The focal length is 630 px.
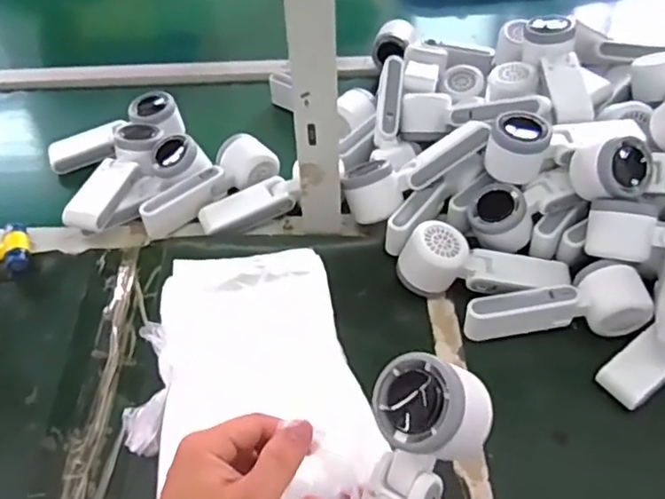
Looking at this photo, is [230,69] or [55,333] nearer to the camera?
[55,333]

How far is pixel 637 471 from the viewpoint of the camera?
0.51 metres

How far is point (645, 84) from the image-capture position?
73.3 centimetres

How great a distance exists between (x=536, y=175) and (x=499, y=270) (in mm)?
109

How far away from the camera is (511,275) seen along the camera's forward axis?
0.61 m

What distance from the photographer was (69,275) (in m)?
0.66

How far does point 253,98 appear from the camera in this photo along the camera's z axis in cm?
85.1

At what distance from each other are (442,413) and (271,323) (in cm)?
23.0

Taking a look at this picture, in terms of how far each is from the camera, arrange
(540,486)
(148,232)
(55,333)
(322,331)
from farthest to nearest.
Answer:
(148,232) → (55,333) → (322,331) → (540,486)

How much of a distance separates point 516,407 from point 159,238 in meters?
0.41

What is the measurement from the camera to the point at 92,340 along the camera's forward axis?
1.980 ft

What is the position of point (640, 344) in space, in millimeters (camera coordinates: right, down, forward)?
(269, 83, 547)

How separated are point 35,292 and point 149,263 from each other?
0.12m

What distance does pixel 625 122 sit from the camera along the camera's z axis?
0.66 meters

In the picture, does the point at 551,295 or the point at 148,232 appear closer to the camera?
the point at 551,295

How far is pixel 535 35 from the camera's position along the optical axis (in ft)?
2.43

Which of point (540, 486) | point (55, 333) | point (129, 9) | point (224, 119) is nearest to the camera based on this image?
point (540, 486)

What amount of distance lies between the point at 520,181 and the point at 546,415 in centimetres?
24.2

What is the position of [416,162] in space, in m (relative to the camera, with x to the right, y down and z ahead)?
(0.089, -0.092, 0.669)

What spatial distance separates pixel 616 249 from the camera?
0.59m

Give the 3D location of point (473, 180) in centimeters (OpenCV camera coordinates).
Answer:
(15.2, -7.5, 68.0)

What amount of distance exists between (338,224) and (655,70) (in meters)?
0.41
